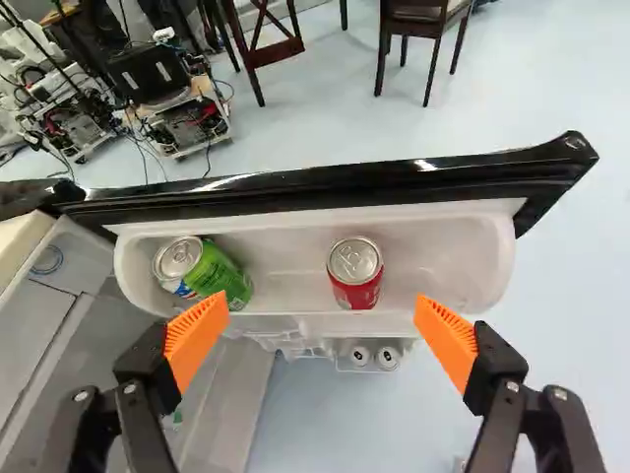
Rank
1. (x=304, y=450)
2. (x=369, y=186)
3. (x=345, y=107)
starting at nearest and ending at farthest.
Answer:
(x=369, y=186)
(x=304, y=450)
(x=345, y=107)

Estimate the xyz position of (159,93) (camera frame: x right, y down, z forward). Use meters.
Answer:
(-0.857, -0.797, 1.206)

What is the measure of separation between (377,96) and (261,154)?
0.913 meters

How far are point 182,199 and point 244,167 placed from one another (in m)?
1.392

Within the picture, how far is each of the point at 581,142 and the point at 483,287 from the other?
5.11 inches

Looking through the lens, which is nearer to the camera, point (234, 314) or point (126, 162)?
point (234, 314)

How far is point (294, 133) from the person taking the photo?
1562 millimetres

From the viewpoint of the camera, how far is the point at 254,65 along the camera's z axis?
4.844 ft

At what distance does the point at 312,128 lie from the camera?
156.3 centimetres

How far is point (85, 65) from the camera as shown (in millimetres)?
1701

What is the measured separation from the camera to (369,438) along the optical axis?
27.53 inches

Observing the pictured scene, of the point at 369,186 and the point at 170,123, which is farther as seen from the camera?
the point at 170,123

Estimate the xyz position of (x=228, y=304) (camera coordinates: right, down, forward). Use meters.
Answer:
(-0.119, 0.074, 0.293)

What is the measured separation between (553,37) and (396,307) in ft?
9.126

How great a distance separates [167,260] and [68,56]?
89.74 inches

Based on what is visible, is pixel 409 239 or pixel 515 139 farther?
pixel 515 139

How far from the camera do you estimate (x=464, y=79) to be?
159.1 cm

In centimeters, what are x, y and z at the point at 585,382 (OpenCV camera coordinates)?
(79.1, 41.5, 67.9)

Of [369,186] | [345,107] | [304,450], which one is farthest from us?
[345,107]

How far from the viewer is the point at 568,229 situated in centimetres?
93.2

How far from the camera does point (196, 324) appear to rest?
135 mm

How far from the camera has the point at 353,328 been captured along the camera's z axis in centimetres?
43.6

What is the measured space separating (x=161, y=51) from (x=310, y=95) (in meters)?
0.978
